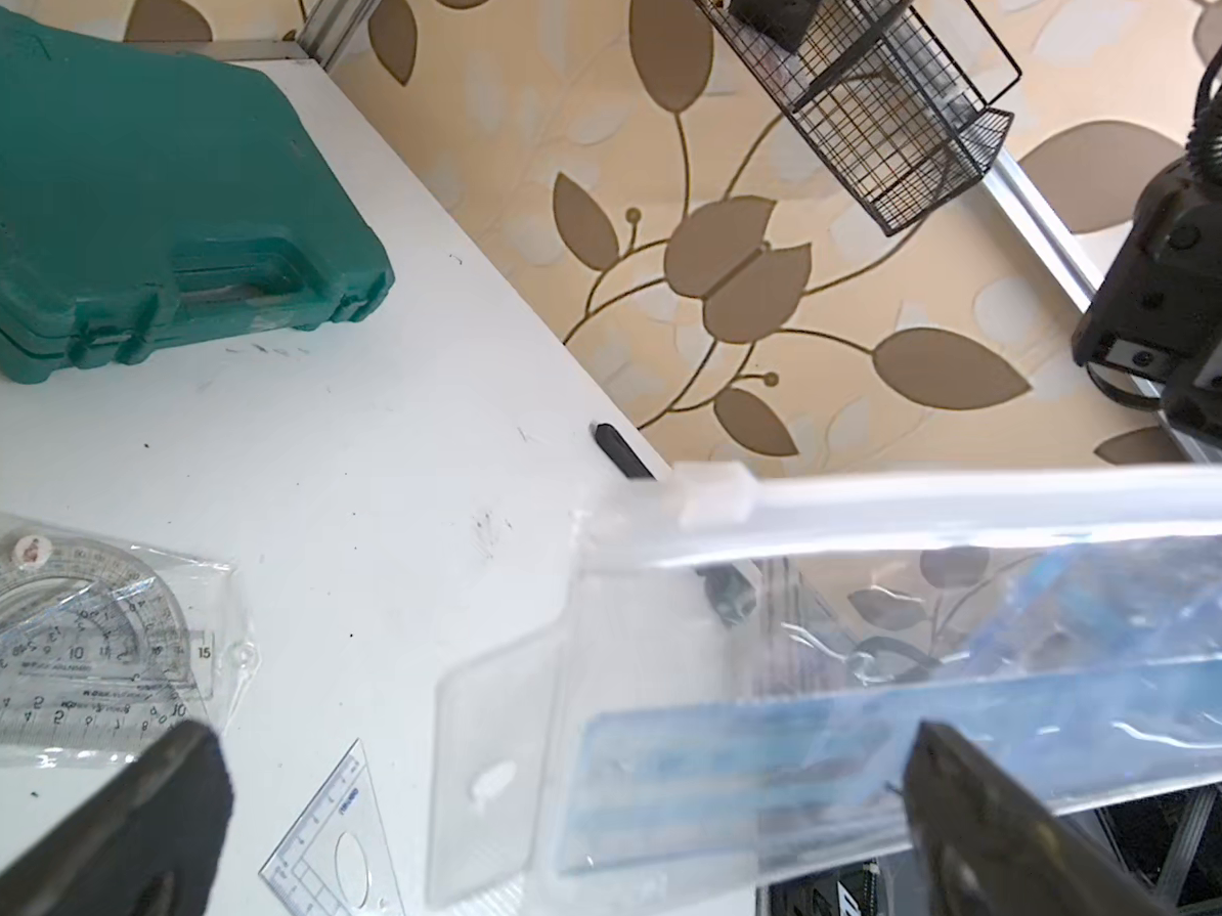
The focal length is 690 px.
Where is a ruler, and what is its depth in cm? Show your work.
Location: (333, 875)
Endpoints: (272, 891), (390, 861)
Size in the image = sqrt((390 - 272)^2 + (891 - 861)^2) = 122 px
True size ≈ 5.2 cm
Depth = focal length * true size / size in the image = 690 * 5.2 / 122 = 29.4 cm
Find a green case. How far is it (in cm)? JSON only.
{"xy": [128, 210], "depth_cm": 35.0}
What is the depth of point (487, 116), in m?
0.753
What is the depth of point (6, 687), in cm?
25.5
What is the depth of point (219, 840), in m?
0.095
